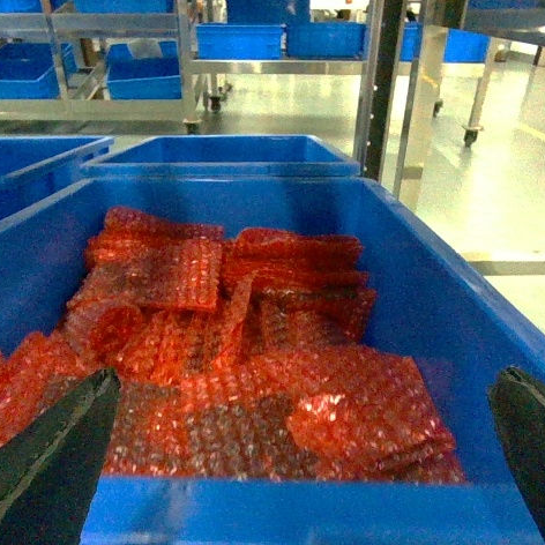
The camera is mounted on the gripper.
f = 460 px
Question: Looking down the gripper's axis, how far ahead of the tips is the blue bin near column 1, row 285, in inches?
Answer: 9 inches forward.

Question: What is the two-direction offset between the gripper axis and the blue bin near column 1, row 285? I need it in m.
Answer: Move 0.21 metres to the left and 0.11 metres down.

